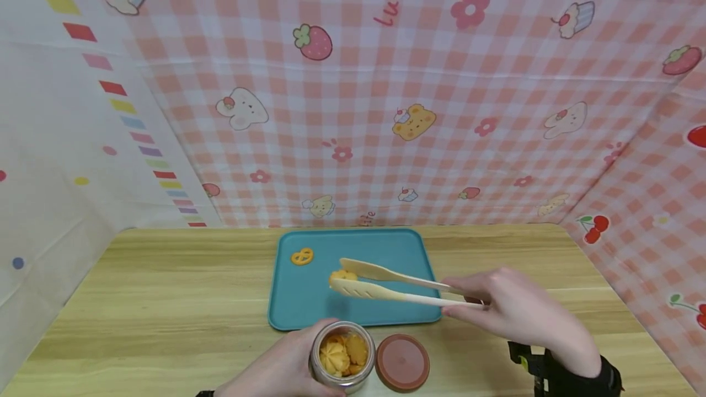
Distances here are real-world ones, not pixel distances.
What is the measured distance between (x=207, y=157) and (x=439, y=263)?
1.581ft

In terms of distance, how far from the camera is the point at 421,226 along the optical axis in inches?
25.29

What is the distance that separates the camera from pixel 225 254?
55.5cm

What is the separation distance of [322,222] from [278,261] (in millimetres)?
130

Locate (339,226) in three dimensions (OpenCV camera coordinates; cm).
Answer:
(-3.6, 7.2, 63.0)

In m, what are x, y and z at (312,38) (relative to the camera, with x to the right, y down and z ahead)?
(-0.051, -0.209, 0.323)

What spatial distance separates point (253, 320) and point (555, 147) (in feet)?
2.029

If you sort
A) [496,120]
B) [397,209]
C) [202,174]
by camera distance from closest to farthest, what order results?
[496,120] → [202,174] → [397,209]

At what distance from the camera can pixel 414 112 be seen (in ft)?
1.389

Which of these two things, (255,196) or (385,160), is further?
(255,196)

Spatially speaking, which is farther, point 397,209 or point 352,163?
point 397,209

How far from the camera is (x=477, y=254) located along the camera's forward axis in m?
0.576

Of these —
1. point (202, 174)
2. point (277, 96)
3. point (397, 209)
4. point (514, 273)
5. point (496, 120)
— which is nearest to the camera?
point (514, 273)

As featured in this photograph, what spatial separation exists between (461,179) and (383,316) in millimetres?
316

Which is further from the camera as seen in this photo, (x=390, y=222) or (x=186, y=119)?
(x=390, y=222)

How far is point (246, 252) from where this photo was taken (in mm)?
566

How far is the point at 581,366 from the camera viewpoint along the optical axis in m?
0.269

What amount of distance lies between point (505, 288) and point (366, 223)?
356 millimetres

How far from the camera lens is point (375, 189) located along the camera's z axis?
1.787 ft

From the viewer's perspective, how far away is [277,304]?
0.478 m

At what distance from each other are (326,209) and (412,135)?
24.3cm

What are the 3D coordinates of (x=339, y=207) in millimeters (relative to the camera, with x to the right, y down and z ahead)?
(-33, 22, 576)

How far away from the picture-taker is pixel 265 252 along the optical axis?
57.4 cm
